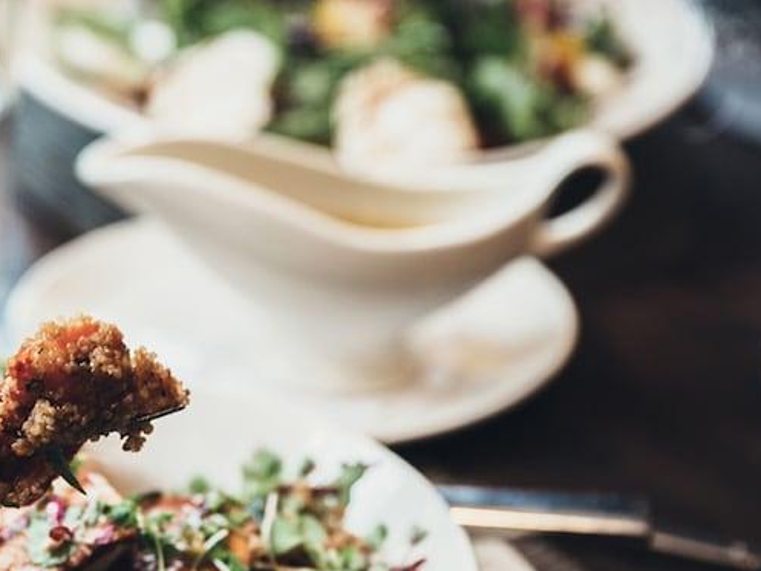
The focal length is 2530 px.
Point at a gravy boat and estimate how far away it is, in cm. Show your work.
Pixel: (352, 236)
Endpoints: (81, 176), (605, 222)
Apparent size = sqrt((605 - 81)^2 + (222 - 176)^2) = 526 px
Physical size: about 16.3 cm
Depth = focal length * physical size / apparent size = 2530 * 16.3 / 526 = 78.4 cm
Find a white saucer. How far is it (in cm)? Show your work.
Pixel: (225, 352)
Endpoints: (19, 288), (561, 366)
Apparent size = sqrt((561 - 19)^2 + (366 - 288)^2) = 548 px
Physical size: about 17.9 cm
Depth = focal length * physical size / apparent size = 2530 * 17.9 / 548 = 82.6 cm
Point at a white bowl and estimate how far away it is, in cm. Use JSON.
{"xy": [161, 463], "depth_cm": 70.0}
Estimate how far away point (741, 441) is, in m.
0.79
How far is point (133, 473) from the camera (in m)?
0.70
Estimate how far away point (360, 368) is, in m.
0.80
